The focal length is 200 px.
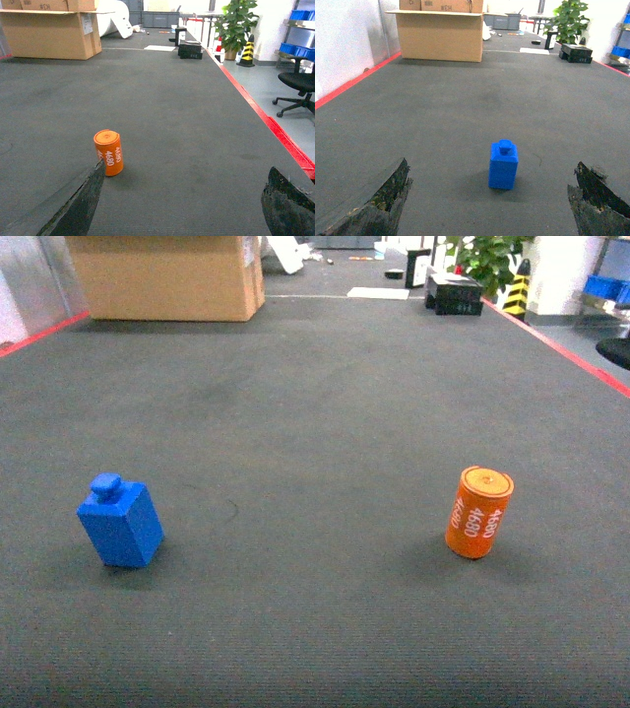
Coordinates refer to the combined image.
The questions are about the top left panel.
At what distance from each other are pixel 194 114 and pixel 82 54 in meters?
0.83

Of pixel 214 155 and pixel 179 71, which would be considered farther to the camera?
pixel 179 71

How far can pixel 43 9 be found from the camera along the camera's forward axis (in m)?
1.04

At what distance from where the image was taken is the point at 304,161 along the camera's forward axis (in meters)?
0.44

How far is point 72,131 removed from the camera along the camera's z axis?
1.672 ft

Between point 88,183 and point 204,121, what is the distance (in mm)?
517

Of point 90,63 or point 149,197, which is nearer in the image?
point 149,197

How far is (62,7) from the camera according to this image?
3.375 ft

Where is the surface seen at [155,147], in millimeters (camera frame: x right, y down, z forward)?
(-13, 59, 461)

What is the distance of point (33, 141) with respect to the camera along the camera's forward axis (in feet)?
1.54

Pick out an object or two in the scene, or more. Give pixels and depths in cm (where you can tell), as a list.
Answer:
- office chair (297, 86)
- orange cap (109, 152): 34.9 cm

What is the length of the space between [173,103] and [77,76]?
0.49 meters

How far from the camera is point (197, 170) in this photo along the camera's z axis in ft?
1.32

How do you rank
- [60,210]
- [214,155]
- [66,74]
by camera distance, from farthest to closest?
[66,74]
[214,155]
[60,210]

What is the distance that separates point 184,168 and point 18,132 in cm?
43.1

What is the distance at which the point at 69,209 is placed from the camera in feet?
0.23

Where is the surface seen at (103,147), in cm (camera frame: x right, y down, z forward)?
(-10.0, 4.4, 34.1)

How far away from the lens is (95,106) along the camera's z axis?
0.64 m
